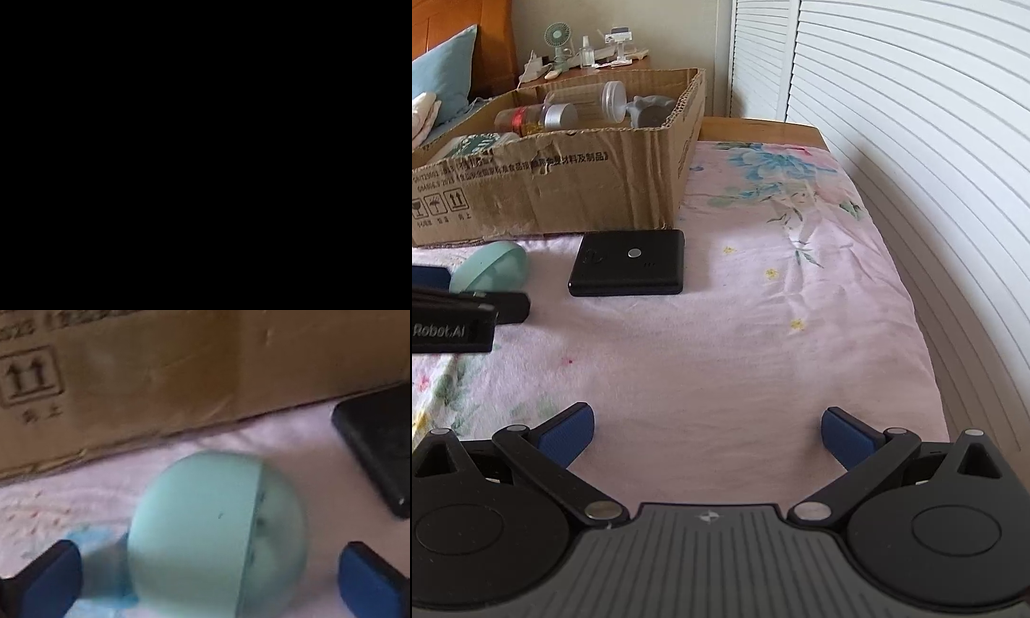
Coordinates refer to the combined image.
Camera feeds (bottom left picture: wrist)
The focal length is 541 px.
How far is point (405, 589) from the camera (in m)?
0.106
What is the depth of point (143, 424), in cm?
17.9
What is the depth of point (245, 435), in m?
0.195
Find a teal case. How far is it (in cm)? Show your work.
Position in the image: (217, 542)
Edges: (139, 502), (297, 582)
Size in the image = sqrt((297 - 139)^2 + (582 - 502)^2) = 177 px
Real size: about 4.9 cm
Distance = focal length * real size / size in the image = 541 * 4.9 / 177 = 15.0 cm
